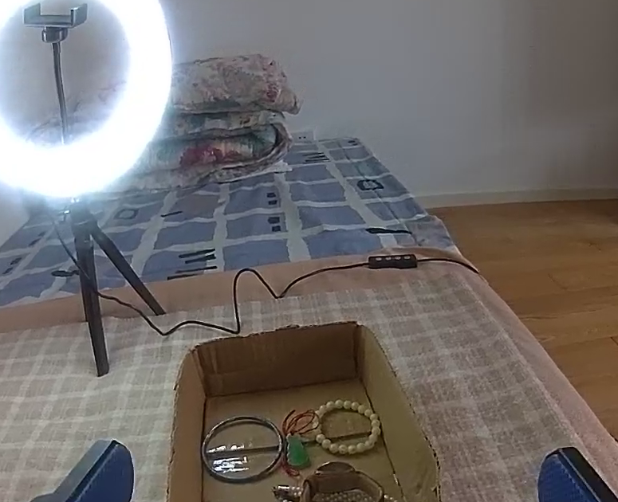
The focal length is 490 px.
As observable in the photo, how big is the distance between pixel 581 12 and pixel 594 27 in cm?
8.7

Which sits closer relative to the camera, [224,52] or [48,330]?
[48,330]

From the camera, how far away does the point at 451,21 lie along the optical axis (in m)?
1.60

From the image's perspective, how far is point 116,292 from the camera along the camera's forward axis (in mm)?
703

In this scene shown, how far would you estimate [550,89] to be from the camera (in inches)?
67.76

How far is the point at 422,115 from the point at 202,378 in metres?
1.52

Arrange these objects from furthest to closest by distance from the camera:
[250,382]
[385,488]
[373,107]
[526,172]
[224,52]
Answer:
[526,172]
[373,107]
[224,52]
[250,382]
[385,488]

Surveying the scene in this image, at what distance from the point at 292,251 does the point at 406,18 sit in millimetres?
1191

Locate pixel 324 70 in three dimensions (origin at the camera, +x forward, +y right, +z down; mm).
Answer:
(1655, 51, -639)

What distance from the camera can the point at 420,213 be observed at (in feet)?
3.14

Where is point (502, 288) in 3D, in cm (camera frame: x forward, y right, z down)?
(128.0, 53.3, 9.8)

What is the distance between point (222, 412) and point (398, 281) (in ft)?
1.05

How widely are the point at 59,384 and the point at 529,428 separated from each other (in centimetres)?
50.1

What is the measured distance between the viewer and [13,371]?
0.53 m

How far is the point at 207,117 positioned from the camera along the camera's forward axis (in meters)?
1.22

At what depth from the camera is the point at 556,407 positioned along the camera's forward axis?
384mm

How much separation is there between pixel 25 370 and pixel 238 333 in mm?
282

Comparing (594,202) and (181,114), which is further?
(594,202)

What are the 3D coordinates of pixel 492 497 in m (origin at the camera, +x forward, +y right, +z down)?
(0.323, 0.140, 0.187)

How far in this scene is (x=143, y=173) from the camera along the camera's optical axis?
4.131 ft

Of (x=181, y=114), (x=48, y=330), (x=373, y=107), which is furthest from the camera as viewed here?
(x=373, y=107)

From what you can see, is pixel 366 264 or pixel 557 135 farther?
pixel 557 135

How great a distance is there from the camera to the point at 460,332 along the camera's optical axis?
527 millimetres
